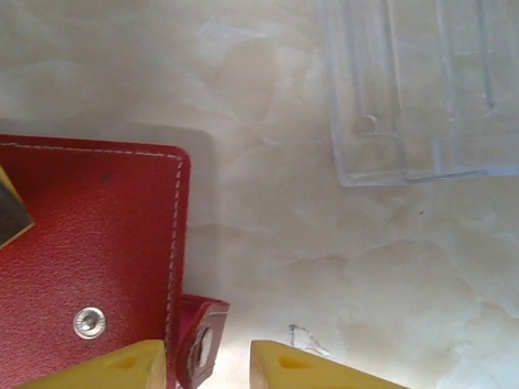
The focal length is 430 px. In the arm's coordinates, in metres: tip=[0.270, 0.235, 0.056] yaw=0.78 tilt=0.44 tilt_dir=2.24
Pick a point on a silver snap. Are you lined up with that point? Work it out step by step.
Silver snap: pixel (90, 320)
Going straight down, the gripper lands at: (203, 325)
Offset right in the picture ≈ -0.030 m
Offset up in the picture ≈ 0.002 m
Picture right, in the arm's axes = (cos(yaw), sin(yaw)) = (cos(0.78), sin(0.78)) = (0.711, 0.703)
Picture up, in the arm's axes = (-sin(yaw), cos(yaw)) = (-0.703, 0.711)
Move = offset right * picture right + offset up * picture up = -0.030 * (0.711, 0.703) + 0.002 * (-0.703, 0.711) = (-0.023, -0.020) m
Goal = tip + move = (0.270, 0.235) + (-0.023, -0.020) = (0.247, 0.215) m
Length of the move = sqrt((-0.023)^2 + (-0.020)^2) = 0.030 m
Lined up (within 0.02 m)? 0.030 >= 0.02, so no
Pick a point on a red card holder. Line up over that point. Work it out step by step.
Red card holder: pixel (102, 248)
Going straight down, the gripper lands at: (203, 325)
Offset right in the picture ≈ -0.028 m
Offset up in the picture ≈ 0.022 m
Picture right, in the arm's axes = (cos(yaw), sin(yaw)) = (cos(0.78), sin(0.78)) = (0.711, 0.703)
Picture up, in the arm's axes = (-sin(yaw), cos(yaw)) = (-0.703, 0.711)
Move = offset right * picture right + offset up * picture up = -0.028 * (0.711, 0.703) + 0.022 * (-0.703, 0.711) = (-0.035, -0.004) m
Goal = tip + move = (0.270, 0.235) + (-0.035, -0.004) = (0.235, 0.231) m
Length of the move = sqrt((-0.035)^2 + (-0.004)^2) = 0.035 m
Lined up to begin with (within 0.02 m)? 0.035 >= 0.02, so no
